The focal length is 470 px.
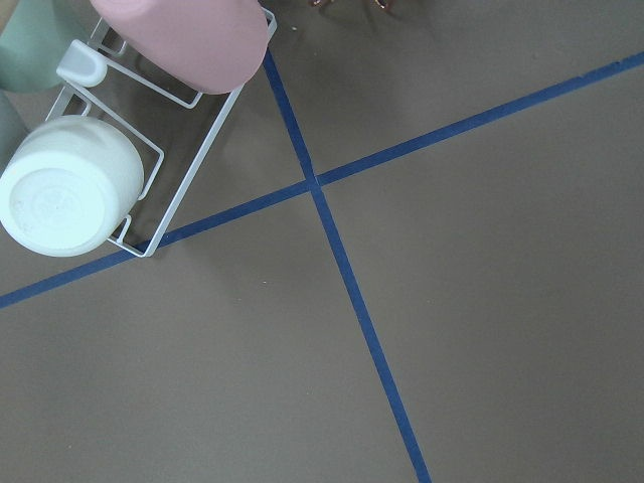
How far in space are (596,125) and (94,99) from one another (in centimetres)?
36.3

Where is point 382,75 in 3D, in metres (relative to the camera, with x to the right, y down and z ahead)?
(0.049, -0.136, 0.377)

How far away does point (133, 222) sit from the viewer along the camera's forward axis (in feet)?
1.268

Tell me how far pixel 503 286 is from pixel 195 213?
0.256 m

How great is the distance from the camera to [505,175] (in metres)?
0.373

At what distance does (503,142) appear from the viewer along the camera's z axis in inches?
14.70

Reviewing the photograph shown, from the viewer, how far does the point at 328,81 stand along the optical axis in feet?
1.245

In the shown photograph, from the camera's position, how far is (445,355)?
0.376 m

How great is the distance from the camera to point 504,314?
0.374m

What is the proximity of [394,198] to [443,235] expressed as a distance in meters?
0.049

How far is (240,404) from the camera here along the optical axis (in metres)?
0.384

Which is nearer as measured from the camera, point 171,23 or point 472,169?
point 171,23

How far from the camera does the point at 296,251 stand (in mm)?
382

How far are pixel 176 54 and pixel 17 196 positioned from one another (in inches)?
4.47

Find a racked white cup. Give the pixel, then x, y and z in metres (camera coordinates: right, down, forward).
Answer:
(65, 185), at (-0.126, -0.029, 0.231)

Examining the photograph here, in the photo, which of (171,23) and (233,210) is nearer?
(171,23)

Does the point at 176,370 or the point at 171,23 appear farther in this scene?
the point at 176,370

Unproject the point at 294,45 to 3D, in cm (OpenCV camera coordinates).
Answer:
(-2.3, -16.2, 38.1)
